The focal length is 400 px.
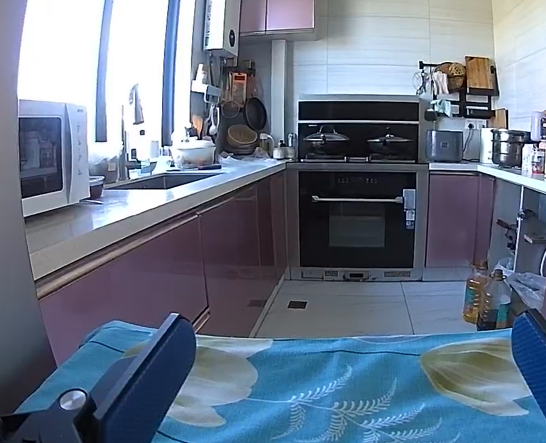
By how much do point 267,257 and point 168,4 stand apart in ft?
5.639

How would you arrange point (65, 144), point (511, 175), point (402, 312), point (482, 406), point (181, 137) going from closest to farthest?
point (482, 406), point (65, 144), point (511, 175), point (402, 312), point (181, 137)

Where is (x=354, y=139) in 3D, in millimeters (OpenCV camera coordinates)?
(551, -569, 2639)

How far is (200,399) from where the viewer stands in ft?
1.128

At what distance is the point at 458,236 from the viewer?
2.369m

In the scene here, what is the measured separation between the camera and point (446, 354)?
1.211 feet

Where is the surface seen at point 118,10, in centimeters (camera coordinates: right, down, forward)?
(-84.3, -104.3, 170.8)

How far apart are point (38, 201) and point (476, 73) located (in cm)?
292.7

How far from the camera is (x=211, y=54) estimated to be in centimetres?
251.9

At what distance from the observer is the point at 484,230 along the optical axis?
90.73 inches

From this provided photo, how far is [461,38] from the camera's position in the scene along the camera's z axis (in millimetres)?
2578

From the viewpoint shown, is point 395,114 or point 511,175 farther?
point 395,114

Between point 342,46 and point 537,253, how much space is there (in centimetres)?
210.5

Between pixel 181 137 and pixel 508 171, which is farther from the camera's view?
pixel 181 137

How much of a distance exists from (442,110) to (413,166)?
712mm

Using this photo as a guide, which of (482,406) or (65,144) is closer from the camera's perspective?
(482,406)

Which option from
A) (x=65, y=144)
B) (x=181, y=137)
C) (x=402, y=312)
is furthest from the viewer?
(x=181, y=137)

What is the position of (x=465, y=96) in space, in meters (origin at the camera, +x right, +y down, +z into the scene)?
(1.434, -0.958, 2.628)

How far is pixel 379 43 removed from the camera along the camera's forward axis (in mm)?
2732

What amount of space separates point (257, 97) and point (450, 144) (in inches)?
58.90

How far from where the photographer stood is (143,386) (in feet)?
0.285

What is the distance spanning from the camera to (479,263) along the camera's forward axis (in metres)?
2.346

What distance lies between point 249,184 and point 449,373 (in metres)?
1.547
